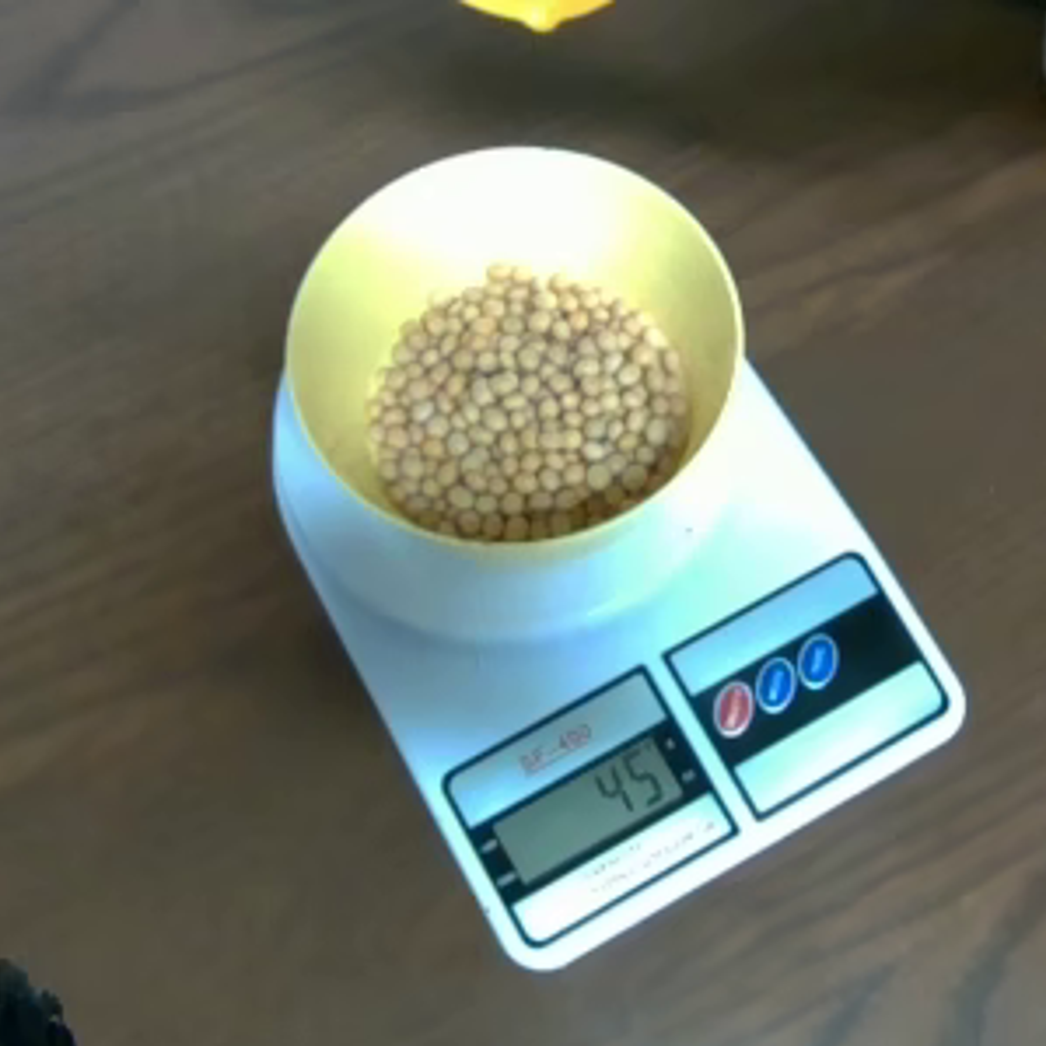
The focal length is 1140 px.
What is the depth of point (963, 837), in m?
0.334
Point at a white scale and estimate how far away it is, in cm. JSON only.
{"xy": [631, 746], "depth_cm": 32.7}
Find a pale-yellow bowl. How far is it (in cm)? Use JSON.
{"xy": [554, 211], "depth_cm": 32.8}
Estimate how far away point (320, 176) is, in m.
0.417
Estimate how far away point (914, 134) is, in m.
0.414
